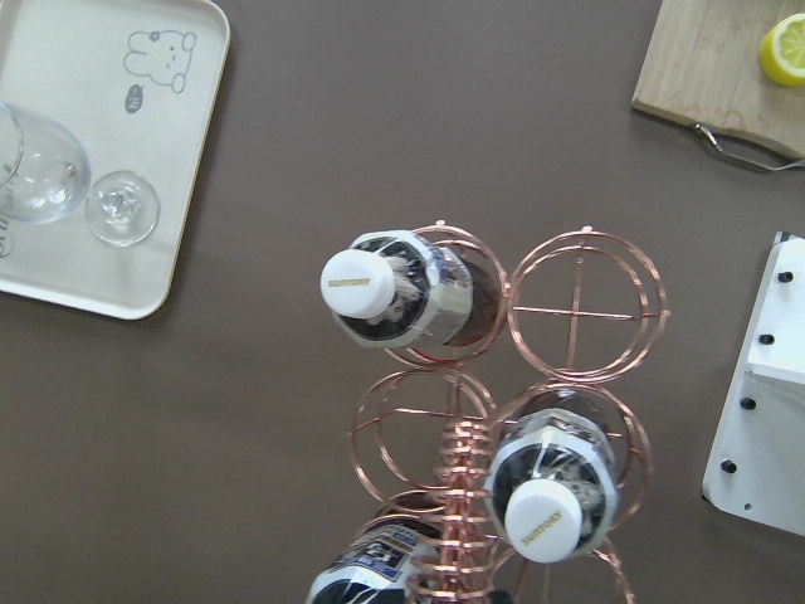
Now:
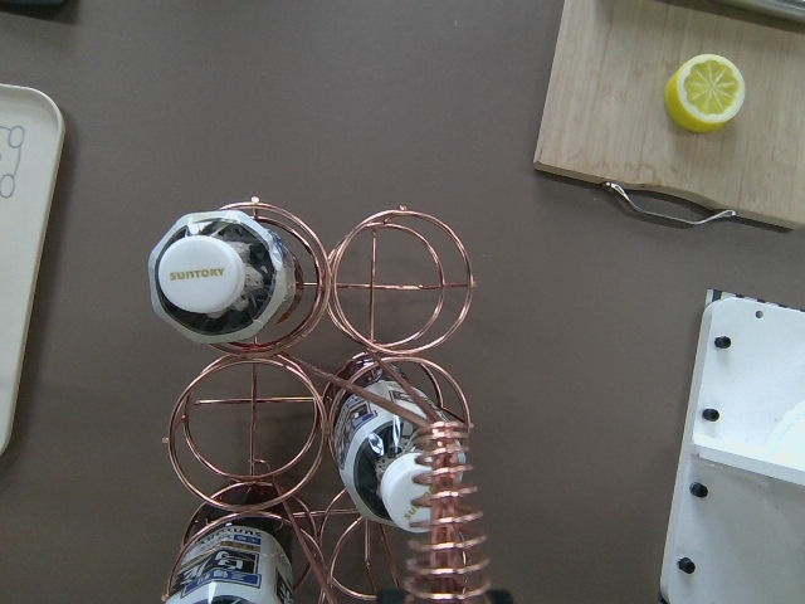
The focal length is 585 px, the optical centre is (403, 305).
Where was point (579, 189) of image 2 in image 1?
[670, 129]
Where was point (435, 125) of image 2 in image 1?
[546, 61]
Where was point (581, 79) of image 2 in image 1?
[684, 30]
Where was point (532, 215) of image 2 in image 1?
[625, 149]
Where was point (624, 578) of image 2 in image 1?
[670, 471]
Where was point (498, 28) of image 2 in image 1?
out of view
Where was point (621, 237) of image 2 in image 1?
[704, 175]
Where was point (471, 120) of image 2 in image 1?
[578, 59]
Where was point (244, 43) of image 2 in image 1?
out of view
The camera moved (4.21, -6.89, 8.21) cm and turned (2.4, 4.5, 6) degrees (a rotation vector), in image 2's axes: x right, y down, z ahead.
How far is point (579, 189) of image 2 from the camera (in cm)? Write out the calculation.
Same point in image 1: (670, 129)
Lens distortion: small
With the camera's turn undone = (670, 129) rotated by (-2.4, -4.5, -6) degrees = (596, 137)
Shift in y = 137 - 189 = -52 px
Pixels from centre = 137 - 305 = -168 px
Depth = (focal length * move down - pixels from centre * move ahead) / shift = (585 * (-6.89) - (-168) * 8.21) / (-52) = (-4030.65 - (-1379.28)) / (-52) = -2651.37 / (-52) = 51.0 cm
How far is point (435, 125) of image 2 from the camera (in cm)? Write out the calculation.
Same point in image 1: (546, 61)
Lens distortion: small
With the camera's turn undone = (546, 61) rotated by (-2.4, -4.5, -6) degrees = (472, 82)
Shift in y = 82 - 125 = -43 px
Pixels from centre = 82 - 305 = -223 px
Depth = (focal length * move down - pixels from centre * move ahead) / shift = (585 * (-6.89) - (-223) * 8.21) / (-43) = (-4030.65 - (-1830.83)) / (-43) = -2199.82 / (-43) = 51.2 cm
